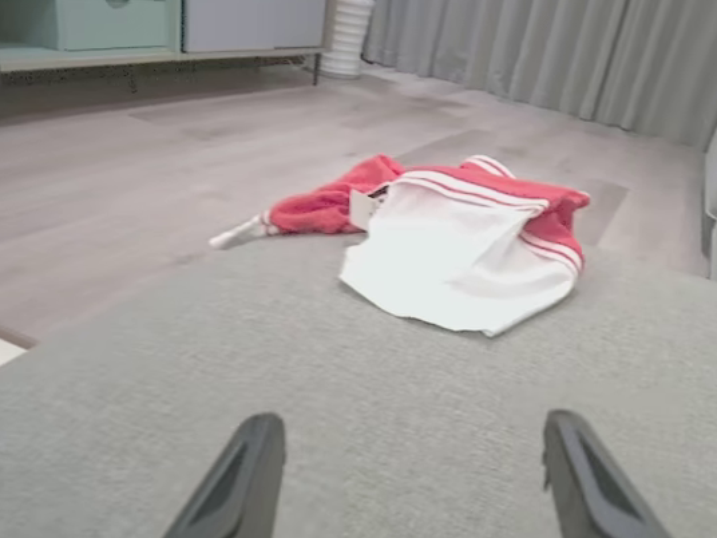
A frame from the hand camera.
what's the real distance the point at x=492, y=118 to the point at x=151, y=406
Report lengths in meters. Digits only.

3.120

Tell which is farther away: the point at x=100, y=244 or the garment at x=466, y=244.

point at x=100, y=244

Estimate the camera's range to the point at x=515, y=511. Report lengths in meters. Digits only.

0.232

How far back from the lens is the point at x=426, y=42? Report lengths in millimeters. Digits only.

4037

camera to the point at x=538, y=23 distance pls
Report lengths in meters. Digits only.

3.732

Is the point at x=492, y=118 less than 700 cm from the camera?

yes

